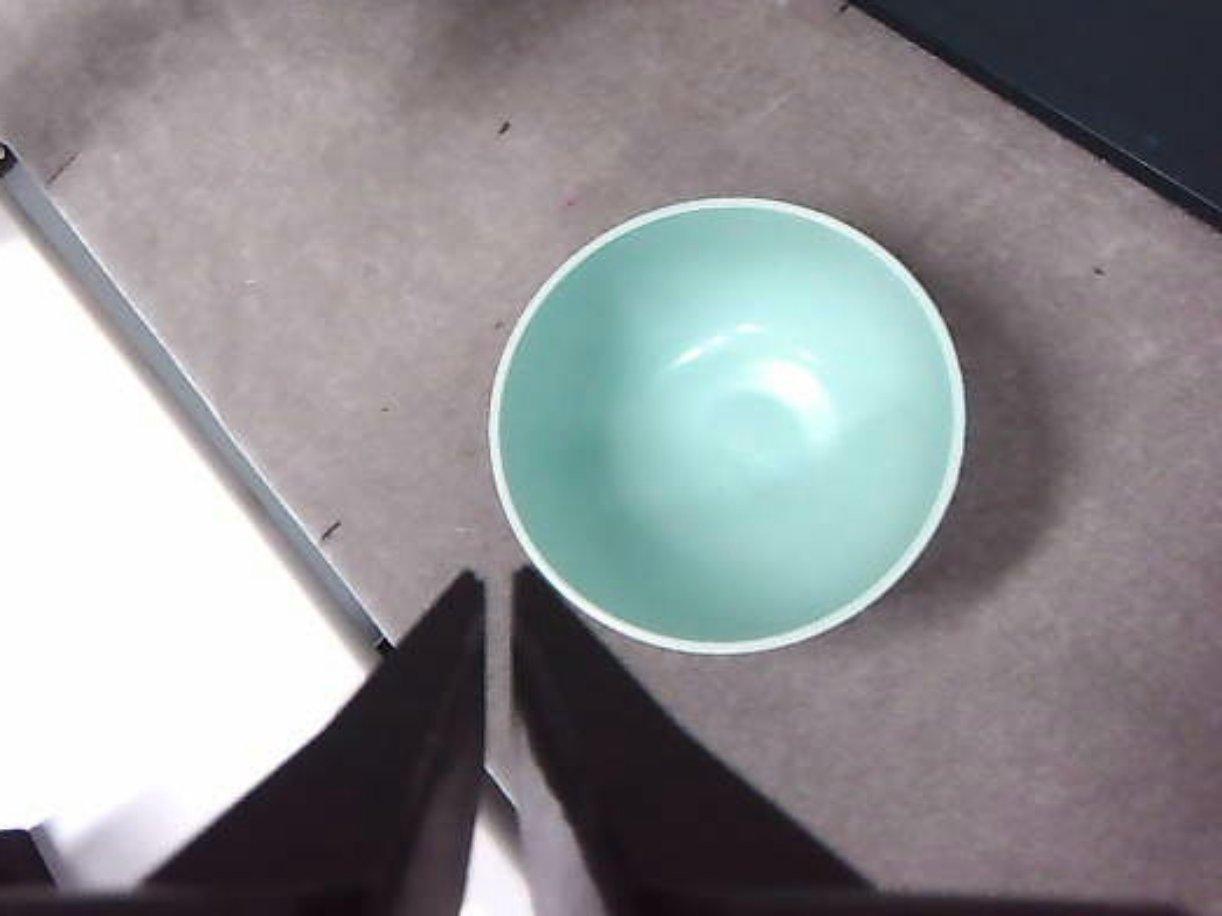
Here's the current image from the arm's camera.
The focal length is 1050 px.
**What's the camera depth reading for the pale teal bowl? A rough figure will do.**
The image puts the pale teal bowl at a depth of 323 mm.

**Before I do anything, I need to know how wide the pale teal bowl is. A rough figure will do.**
The pale teal bowl is approximately 122 mm in width.

